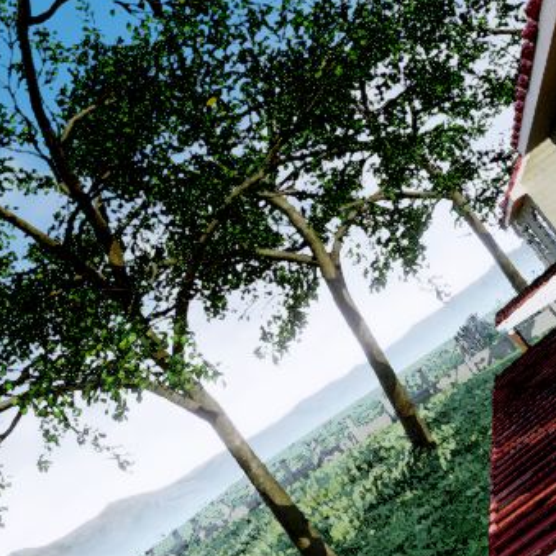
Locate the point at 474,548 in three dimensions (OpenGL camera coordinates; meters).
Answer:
(4.22, -5.79, -10.58)

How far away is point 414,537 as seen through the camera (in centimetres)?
1321

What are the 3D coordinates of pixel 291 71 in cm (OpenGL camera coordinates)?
(68, 890, -2350)

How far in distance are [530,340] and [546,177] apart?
2012cm

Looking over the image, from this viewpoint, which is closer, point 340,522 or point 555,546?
point 555,546

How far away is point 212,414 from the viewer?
16.8 meters

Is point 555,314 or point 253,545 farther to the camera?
point 555,314

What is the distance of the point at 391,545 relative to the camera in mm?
13749

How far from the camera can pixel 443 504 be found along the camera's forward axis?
14.3 meters

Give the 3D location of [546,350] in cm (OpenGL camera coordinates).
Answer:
(362, -98, -675)

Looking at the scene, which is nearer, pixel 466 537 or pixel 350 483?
pixel 466 537

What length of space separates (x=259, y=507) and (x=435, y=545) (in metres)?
28.7

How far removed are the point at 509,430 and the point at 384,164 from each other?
31.3m

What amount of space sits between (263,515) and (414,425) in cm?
1581

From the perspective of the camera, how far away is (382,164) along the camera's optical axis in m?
34.5

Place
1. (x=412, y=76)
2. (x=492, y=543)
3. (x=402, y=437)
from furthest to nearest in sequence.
(x=412, y=76) > (x=402, y=437) > (x=492, y=543)

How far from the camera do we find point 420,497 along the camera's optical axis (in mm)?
16400

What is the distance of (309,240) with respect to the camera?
24.1 meters

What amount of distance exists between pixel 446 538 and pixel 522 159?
11188mm

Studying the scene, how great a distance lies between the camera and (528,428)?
4.44 meters

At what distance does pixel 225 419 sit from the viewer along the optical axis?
1679 centimetres

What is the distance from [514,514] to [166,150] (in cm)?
1345

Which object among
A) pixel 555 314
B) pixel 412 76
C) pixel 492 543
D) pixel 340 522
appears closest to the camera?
pixel 492 543
